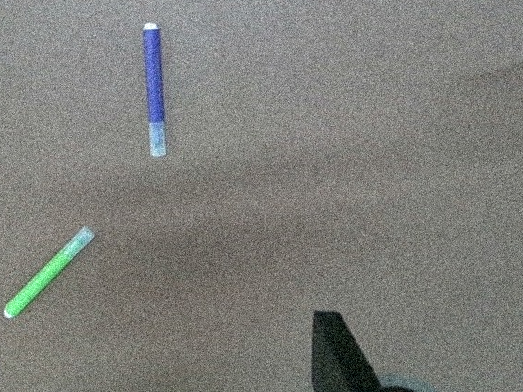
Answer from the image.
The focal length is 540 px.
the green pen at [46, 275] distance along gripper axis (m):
0.40
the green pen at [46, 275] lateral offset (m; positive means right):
-0.14
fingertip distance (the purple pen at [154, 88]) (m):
0.39
